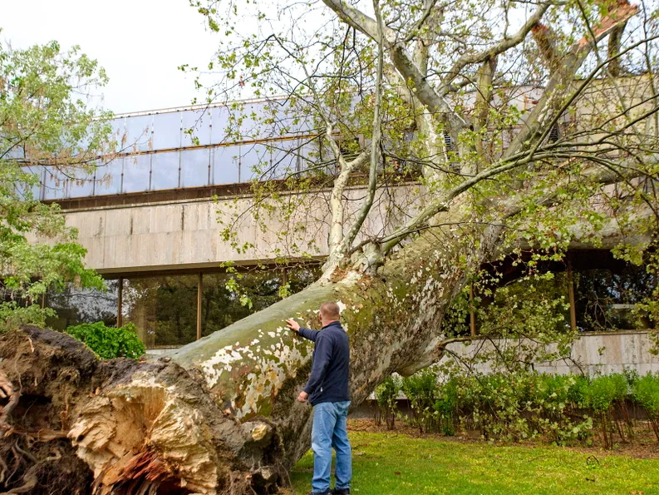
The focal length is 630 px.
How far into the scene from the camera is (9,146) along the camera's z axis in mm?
13623

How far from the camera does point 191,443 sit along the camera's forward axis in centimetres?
515

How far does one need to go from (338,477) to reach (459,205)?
5.14m

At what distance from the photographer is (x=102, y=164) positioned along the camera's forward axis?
607 inches

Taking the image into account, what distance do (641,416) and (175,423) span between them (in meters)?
11.0

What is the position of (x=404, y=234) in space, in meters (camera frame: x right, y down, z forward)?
(0.96, -0.17, 7.99)

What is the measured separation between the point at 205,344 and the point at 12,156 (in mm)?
10200

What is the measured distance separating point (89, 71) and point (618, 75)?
40.0 feet

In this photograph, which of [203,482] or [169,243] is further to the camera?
[169,243]

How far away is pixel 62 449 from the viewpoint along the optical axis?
560 cm

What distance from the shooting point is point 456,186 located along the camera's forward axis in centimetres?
790

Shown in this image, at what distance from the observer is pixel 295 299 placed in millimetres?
7243

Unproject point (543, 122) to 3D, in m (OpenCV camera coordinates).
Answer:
(3.76, -2.18, 10.87)

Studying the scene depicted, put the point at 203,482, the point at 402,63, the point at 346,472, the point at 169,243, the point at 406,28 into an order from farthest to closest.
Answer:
the point at 169,243 → the point at 406,28 → the point at 402,63 → the point at 346,472 → the point at 203,482

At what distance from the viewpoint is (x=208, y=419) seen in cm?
532

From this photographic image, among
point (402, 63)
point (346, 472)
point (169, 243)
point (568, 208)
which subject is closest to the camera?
point (346, 472)

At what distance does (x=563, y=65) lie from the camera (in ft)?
40.7

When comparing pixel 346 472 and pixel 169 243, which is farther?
pixel 169 243

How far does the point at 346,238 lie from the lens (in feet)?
26.9

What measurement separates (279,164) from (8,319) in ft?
21.0

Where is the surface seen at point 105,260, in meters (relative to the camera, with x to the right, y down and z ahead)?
(-5.51, 0.33, 15.76)

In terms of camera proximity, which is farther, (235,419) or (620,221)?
(620,221)

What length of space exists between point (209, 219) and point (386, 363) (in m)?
8.17
